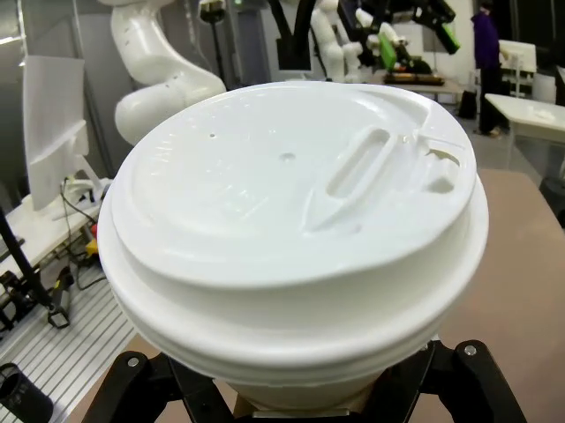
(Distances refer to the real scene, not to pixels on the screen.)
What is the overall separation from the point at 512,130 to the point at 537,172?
216.5 cm

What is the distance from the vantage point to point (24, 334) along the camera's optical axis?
548 mm

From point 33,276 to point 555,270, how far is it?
2.794 ft

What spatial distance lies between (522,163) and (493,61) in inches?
49.64

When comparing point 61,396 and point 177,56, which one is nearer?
point 61,396

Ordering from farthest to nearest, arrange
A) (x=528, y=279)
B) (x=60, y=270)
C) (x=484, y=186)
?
(x=60, y=270), (x=484, y=186), (x=528, y=279)

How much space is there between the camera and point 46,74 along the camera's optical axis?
58.6 centimetres

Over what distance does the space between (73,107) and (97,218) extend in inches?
17.35

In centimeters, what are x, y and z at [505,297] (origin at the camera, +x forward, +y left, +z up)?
(32.4, -27.7, -9.7)

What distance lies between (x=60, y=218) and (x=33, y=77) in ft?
1.490

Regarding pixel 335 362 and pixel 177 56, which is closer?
pixel 335 362

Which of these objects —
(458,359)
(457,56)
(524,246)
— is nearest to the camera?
(458,359)

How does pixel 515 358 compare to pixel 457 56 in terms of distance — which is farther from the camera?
pixel 457 56

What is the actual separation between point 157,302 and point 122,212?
0.94 inches

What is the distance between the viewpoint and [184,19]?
3.392 meters

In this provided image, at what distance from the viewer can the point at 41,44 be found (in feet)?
7.498

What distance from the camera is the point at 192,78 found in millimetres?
608

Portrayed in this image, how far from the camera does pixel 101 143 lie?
10.760ft

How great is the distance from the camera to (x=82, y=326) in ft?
1.873

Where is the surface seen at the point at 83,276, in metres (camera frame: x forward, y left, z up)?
(0.723, 0.525, -0.149)

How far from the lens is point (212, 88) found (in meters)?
0.635

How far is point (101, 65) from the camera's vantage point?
10.029 ft

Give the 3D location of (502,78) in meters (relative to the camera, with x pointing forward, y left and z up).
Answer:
(3.221, -2.895, 1.861)
